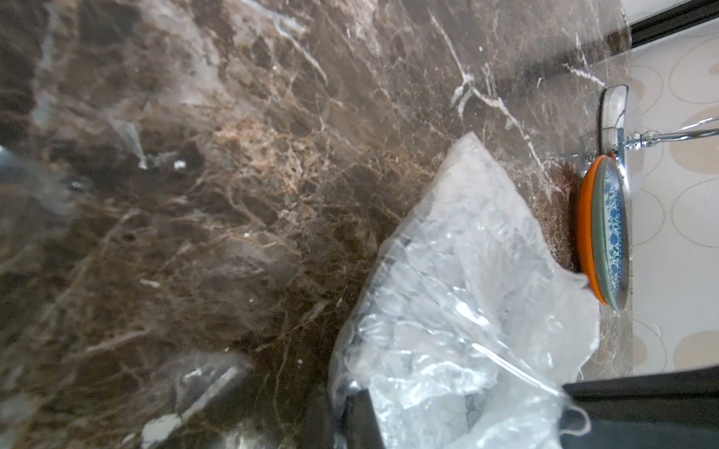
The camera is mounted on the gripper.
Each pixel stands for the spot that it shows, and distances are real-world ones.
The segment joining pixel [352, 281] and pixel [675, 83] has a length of 30.0 inches.
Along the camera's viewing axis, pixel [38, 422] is 2.4 inches out.
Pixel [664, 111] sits 23.0 inches from the camera.
